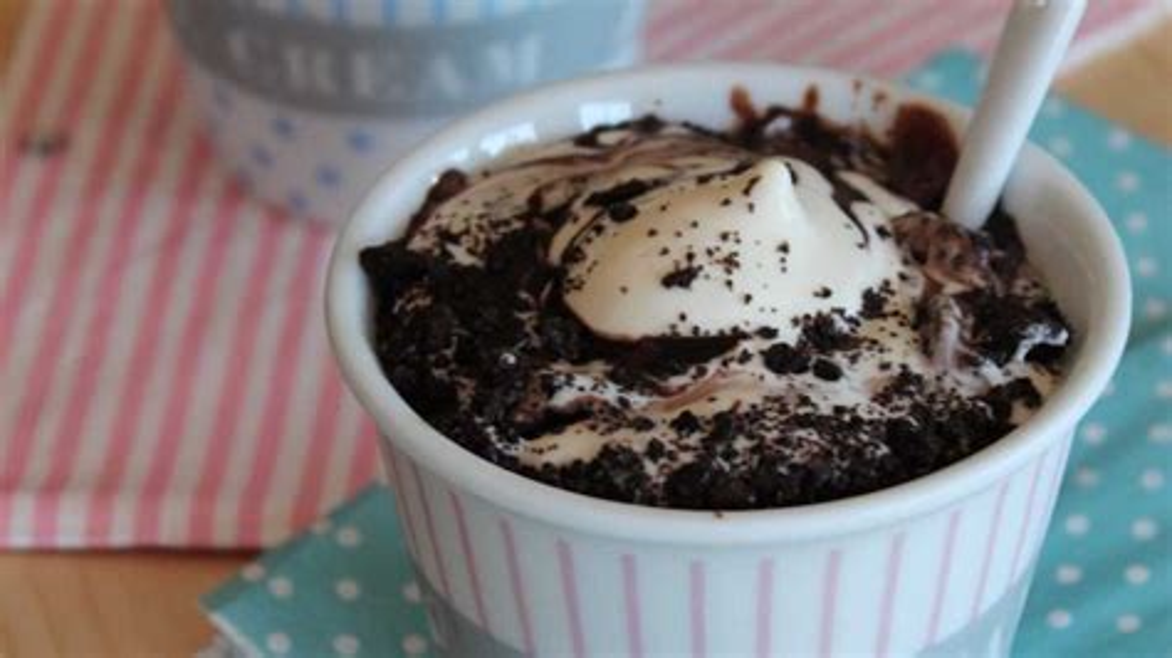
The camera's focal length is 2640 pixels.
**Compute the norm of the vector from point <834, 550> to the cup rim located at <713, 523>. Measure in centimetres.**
1.7 centimetres.

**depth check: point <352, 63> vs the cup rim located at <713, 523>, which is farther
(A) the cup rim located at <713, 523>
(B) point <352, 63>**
(B)

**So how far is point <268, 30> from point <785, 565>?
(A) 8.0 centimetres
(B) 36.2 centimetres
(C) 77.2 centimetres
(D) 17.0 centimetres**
(D)

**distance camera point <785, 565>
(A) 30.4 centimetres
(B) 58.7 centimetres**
(A)

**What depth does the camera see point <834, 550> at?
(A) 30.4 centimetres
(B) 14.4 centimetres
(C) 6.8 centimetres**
(A)

